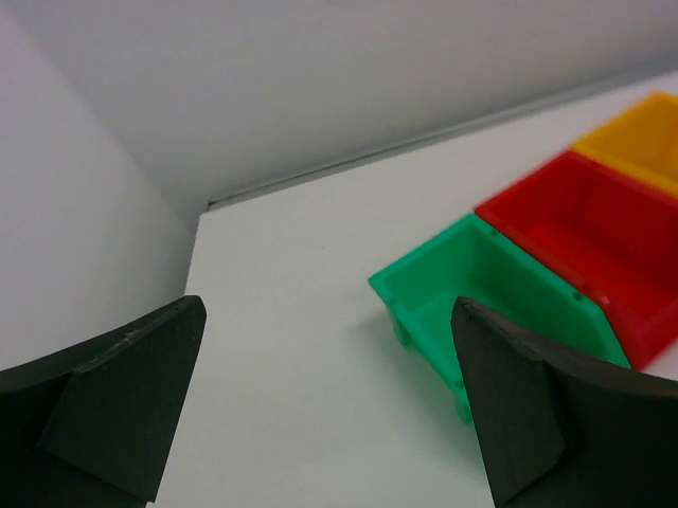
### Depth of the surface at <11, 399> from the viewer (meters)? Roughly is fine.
0.06

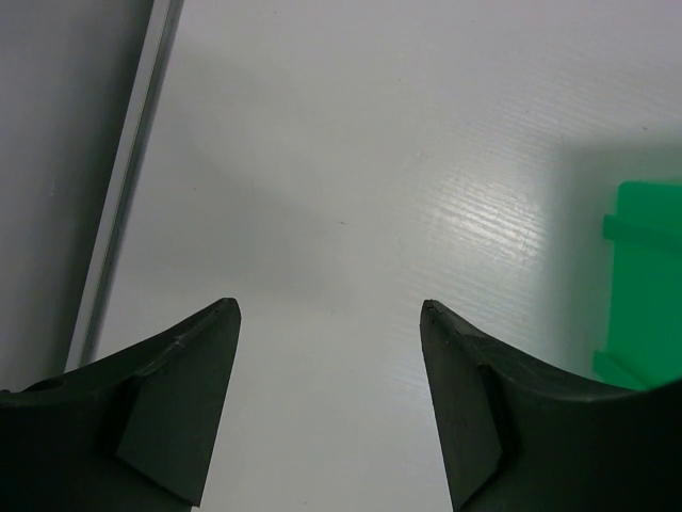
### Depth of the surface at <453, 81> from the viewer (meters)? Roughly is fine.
0.24

